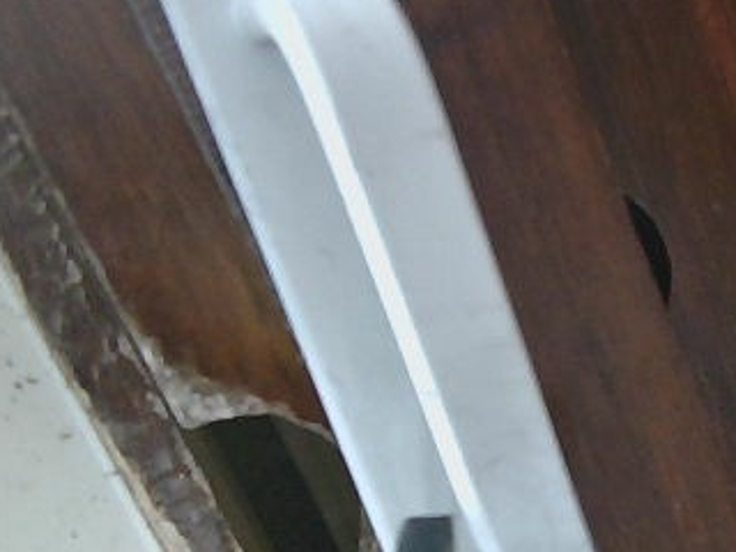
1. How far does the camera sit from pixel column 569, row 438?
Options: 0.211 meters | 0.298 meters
0.211 meters
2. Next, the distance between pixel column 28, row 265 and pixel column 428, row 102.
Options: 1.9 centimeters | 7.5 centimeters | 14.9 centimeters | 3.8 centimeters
7.5 centimeters
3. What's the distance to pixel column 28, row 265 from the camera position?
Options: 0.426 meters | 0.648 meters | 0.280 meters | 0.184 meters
0.184 meters
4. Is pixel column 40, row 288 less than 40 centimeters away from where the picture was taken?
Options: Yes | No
Yes
